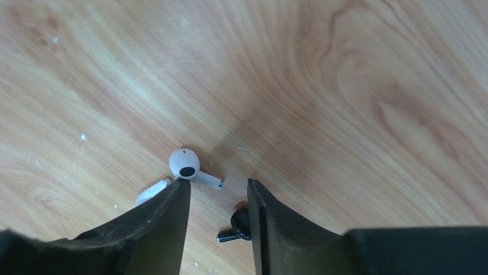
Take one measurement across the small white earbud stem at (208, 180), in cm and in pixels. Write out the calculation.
Real size ≈ 1.6 cm
Edges: (195, 175), (222, 185)
Size in pixels = √((222 - 195)² + (185 - 175)²) = 29 px
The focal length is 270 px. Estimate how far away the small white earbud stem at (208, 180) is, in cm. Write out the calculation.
Depth = focal length · real size / size in pixels = 270 · 1.6 / 29 = 14.9 cm
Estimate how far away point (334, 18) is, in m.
0.112
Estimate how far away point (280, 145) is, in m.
0.139
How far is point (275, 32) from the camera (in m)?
0.117
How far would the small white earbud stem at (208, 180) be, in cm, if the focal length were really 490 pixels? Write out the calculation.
Depth = focal length · real size / size in pixels = 490 · 1.6 / 29 = 27.0 cm
